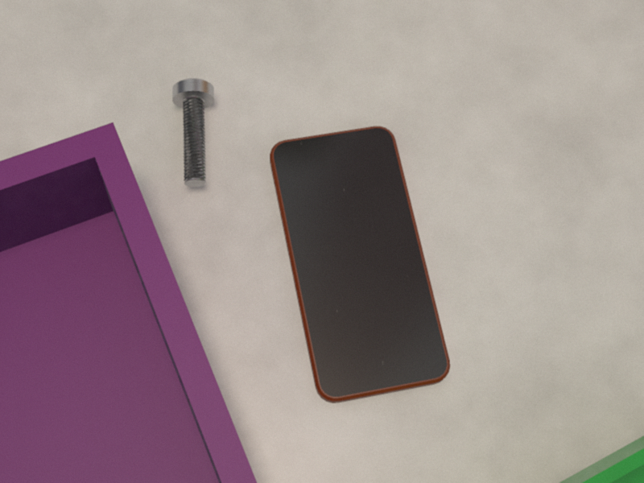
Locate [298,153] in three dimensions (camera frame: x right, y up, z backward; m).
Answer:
(-0.013, 0.048, -0.551)

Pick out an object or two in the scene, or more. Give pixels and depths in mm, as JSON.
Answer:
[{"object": "phone", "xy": [357, 265], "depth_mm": 533}]

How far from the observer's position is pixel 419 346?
0.521 metres

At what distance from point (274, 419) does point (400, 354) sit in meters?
0.072

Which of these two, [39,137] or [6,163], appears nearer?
[6,163]

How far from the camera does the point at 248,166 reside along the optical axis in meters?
0.555

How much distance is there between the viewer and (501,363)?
0.530m

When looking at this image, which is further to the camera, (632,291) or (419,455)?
(632,291)

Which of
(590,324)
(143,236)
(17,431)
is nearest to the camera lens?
(143,236)

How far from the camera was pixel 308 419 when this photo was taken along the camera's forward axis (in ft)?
1.684

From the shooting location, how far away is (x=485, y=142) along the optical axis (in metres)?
0.571

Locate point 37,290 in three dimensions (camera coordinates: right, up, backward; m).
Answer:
(-0.146, -0.025, -0.521)

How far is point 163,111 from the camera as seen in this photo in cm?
56.2

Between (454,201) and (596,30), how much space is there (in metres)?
0.143

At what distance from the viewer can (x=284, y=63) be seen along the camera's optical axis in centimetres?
57.7

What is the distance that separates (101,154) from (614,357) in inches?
11.19

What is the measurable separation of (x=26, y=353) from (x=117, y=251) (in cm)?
6.9

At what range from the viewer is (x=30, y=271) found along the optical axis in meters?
0.524
